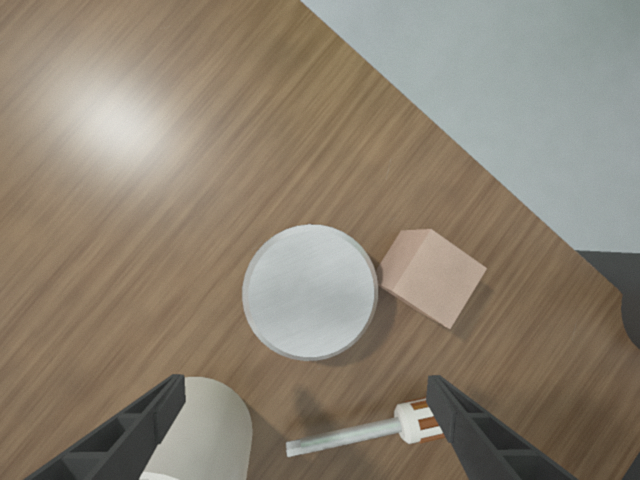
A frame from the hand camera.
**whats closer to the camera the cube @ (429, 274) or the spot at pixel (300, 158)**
the cube @ (429, 274)

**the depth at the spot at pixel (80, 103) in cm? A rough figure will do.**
around 19 cm

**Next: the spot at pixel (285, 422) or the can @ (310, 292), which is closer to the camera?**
the can @ (310, 292)

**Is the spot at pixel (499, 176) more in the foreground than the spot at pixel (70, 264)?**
no

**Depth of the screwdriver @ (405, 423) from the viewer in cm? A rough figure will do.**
around 20 cm

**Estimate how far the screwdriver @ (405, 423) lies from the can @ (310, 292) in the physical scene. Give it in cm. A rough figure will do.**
around 12 cm

